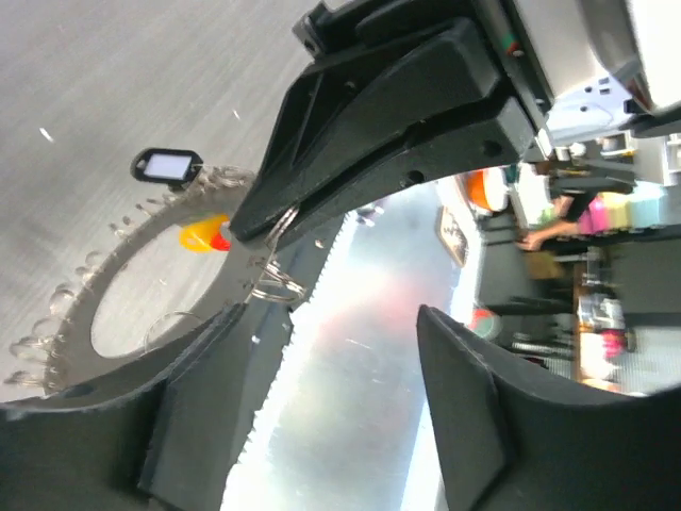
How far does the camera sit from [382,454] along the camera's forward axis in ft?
1.970

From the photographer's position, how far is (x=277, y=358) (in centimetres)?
44.3

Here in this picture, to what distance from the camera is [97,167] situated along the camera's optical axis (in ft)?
1.018

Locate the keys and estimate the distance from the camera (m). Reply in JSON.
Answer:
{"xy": [202, 234], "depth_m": 0.217}

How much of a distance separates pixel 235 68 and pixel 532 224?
129.9 centimetres

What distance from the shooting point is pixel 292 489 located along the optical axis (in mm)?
444

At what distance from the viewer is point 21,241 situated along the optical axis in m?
0.267

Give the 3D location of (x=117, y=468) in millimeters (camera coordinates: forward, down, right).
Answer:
(61, 31, -33)

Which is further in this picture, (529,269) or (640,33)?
(529,269)

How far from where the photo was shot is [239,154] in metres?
0.428

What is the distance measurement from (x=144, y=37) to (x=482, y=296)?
344.6 cm

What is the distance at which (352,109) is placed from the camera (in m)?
0.147

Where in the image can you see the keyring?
[112,266]

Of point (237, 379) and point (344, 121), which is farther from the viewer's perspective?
point (344, 121)

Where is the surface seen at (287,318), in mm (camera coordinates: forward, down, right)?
(462, 67, -59)

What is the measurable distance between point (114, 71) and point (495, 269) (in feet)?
12.767

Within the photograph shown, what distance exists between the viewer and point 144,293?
33.2 centimetres

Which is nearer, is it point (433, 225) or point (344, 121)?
point (344, 121)

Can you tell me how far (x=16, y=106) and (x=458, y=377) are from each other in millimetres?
323
